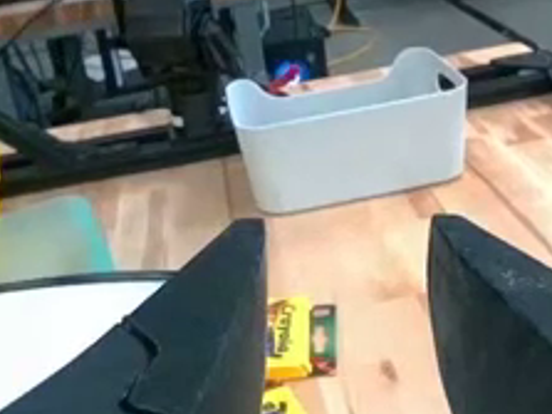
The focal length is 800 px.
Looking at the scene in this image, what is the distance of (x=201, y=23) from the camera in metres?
0.739

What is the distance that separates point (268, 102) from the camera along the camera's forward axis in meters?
0.733

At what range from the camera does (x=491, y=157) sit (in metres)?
0.706

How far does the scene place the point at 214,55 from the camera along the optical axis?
2.463ft

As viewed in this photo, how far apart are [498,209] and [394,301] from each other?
0.137m

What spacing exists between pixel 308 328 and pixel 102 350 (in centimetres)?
44.7

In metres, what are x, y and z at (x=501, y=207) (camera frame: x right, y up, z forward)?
(0.173, 0.001, 0.622)

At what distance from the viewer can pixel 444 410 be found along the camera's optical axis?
1.434 ft

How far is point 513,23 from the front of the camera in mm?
3845

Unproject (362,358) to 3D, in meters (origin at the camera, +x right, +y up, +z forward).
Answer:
(0.052, -0.088, 0.489)

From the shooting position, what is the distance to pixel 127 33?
0.730m

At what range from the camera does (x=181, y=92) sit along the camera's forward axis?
2.590ft

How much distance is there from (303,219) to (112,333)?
584 millimetres

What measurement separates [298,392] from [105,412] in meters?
0.419

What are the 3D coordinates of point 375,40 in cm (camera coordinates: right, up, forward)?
(47.9, 80.4, 383.6)

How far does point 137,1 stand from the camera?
2.357 ft

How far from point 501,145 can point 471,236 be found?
2.144ft
